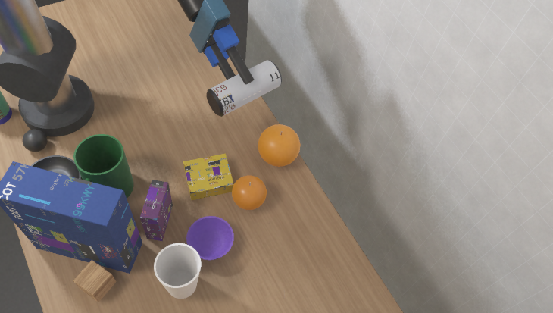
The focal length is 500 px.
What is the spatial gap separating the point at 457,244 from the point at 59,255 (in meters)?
0.761

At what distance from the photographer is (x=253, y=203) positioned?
0.909 meters

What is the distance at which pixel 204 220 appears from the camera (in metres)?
0.904

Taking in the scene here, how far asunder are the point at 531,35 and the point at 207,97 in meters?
0.515

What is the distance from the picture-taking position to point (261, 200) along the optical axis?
3.009 ft

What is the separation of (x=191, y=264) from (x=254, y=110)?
1.226 ft

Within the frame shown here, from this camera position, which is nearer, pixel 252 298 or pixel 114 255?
pixel 114 255

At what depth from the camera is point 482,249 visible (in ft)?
3.155

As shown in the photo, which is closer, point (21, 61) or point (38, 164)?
point (21, 61)

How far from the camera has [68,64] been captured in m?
0.922

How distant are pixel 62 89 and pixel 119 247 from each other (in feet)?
1.148

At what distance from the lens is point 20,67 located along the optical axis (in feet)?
2.739

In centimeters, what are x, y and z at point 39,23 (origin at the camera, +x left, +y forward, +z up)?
(38.5, 82.5, 21.6)

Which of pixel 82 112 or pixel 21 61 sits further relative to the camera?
pixel 82 112

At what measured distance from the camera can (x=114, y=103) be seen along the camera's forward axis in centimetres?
104.9

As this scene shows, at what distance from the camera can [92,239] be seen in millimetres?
757

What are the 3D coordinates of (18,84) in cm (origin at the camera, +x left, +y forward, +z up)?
(44.6, 87.6, 12.4)
